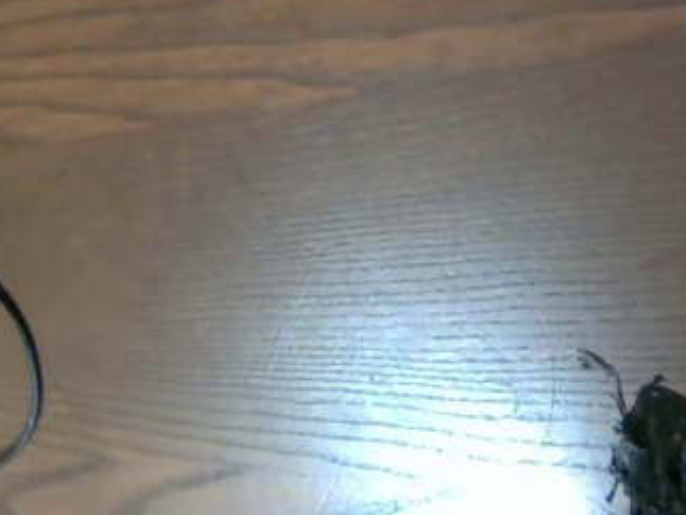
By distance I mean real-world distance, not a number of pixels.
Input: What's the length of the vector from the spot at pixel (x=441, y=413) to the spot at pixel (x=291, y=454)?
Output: 7.9 cm
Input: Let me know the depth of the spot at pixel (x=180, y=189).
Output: 32.7 cm
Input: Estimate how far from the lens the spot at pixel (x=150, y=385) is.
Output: 36.1 cm
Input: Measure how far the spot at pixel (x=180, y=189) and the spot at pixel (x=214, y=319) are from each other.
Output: 6.6 cm
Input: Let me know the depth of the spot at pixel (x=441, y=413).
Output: 31.9 cm
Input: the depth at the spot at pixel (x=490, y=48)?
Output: 27.5 cm
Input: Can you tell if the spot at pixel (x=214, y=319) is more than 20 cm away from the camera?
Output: Yes
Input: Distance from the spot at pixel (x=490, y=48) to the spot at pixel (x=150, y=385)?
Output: 23.4 cm
